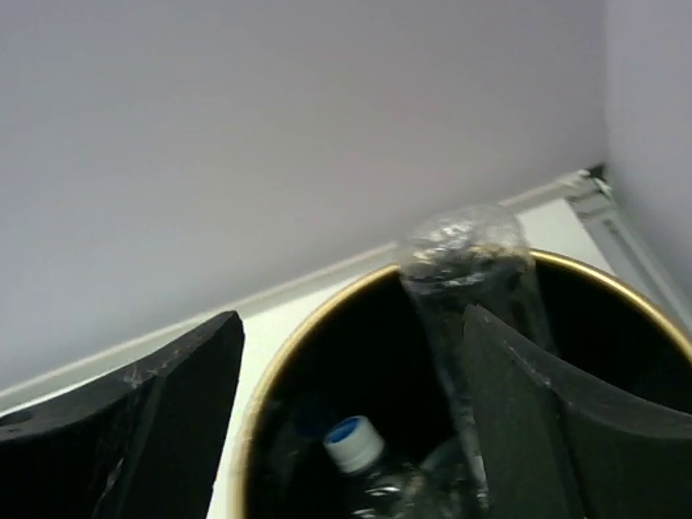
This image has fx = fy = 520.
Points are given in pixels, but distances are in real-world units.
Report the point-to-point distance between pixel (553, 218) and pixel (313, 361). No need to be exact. 428 mm
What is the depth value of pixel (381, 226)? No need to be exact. 646 mm
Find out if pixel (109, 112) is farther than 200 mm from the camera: yes
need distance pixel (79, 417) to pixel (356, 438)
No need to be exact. 259 mm
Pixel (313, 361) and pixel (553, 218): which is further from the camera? pixel (553, 218)
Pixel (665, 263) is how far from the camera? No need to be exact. 522 mm
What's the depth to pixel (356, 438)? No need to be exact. 317 mm
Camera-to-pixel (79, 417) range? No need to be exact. 77 mm
